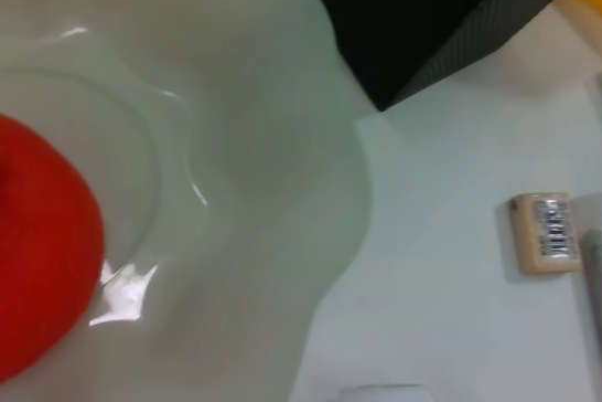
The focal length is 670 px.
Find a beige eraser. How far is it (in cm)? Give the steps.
Location: (543, 220)
Endpoints: (539, 193), (551, 273)
Apparent span = sqrt((551 - 539)^2 + (273 - 193)^2) = 81 px
Physical span ≈ 3.2 cm
Distance from the camera = focal length * physical span / apparent span = 670 * 3.2 / 81 = 26.5 cm
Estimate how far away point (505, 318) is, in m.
0.269
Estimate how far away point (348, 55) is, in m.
0.283
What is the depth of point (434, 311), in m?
0.263
